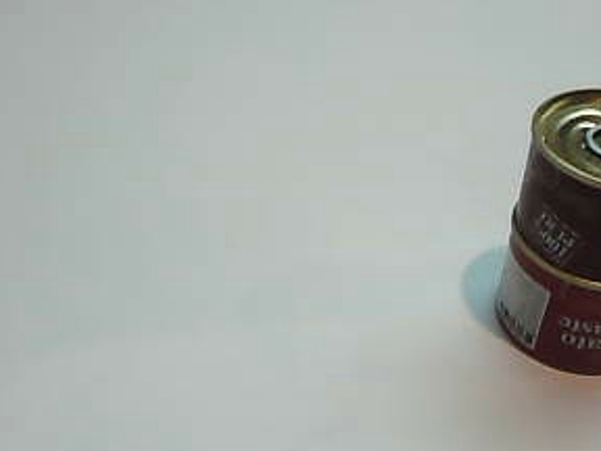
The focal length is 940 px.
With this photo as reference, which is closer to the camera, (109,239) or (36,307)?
(36,307)

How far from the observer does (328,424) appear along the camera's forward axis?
28.1 centimetres

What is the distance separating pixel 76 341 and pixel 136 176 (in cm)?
9.1

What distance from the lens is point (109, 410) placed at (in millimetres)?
282

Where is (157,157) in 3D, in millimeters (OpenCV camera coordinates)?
(-57, -27, 386)

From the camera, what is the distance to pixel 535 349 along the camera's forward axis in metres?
0.301

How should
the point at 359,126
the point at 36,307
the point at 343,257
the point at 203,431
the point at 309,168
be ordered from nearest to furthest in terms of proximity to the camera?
the point at 203,431, the point at 36,307, the point at 343,257, the point at 309,168, the point at 359,126

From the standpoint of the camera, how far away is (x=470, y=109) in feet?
1.411

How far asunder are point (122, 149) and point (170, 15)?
0.414ft

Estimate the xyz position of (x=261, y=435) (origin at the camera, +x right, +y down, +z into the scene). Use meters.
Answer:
(-0.011, 0.060, 0.276)

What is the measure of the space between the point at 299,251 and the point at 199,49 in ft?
0.525

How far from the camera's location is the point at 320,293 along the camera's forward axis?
0.325 meters

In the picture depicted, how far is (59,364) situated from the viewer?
296 mm

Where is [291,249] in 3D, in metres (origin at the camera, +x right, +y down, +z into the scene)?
(-0.003, 0.009, 0.344)

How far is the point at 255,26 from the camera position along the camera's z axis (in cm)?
48.5

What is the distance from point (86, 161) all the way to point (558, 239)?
0.639 feet

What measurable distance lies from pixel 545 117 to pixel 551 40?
0.737 feet

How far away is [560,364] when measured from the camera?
29.9 centimetres

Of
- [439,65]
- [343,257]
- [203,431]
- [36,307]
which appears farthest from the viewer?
[439,65]

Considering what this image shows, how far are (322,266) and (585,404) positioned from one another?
10.2cm

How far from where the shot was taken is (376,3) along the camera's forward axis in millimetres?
517

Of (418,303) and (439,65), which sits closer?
(418,303)

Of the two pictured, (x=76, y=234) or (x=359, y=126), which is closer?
(x=76, y=234)
